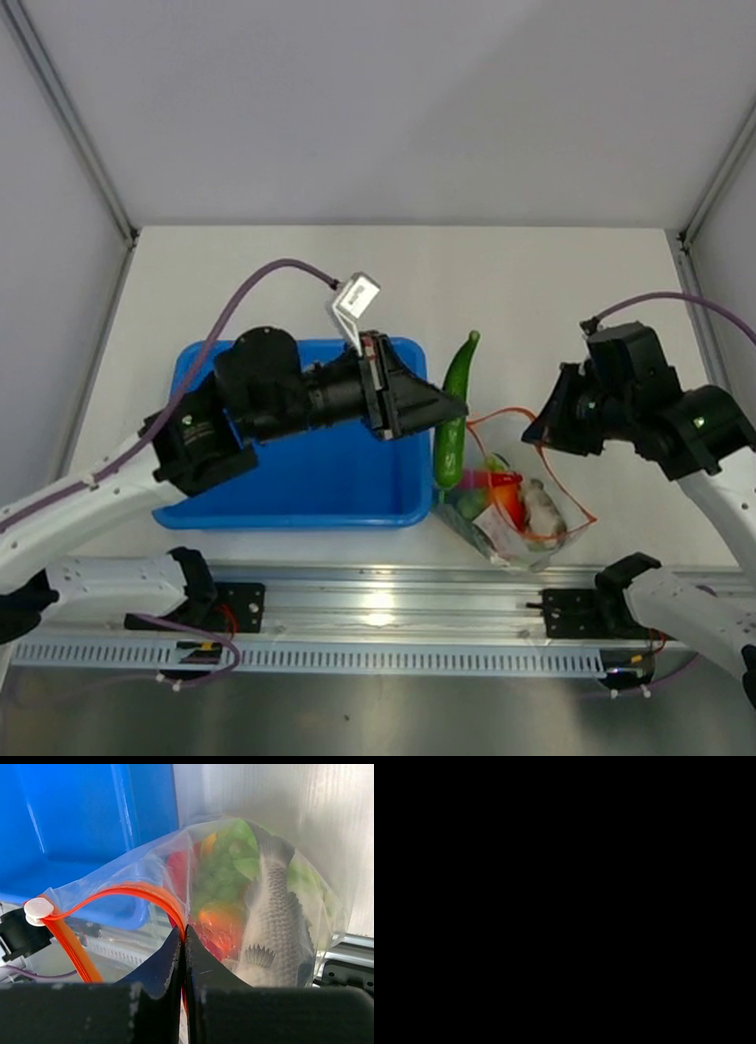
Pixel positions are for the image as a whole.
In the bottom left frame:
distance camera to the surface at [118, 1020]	0.038 metres
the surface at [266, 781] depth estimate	0.324 metres
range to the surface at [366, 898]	0.313 metres
